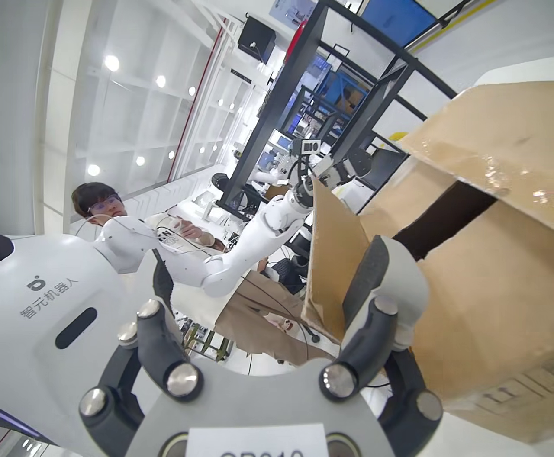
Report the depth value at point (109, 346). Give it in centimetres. Looks like 30.5 centimetres.
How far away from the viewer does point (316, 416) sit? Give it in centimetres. 5.1 centimetres.
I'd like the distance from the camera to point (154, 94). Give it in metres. The camera is 3.732 metres from point (154, 94).
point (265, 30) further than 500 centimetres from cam no
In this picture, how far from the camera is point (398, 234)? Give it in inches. It's roughly 10.3 inches from the lens.
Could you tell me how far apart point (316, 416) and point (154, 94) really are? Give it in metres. The distance is about 4.959 metres.
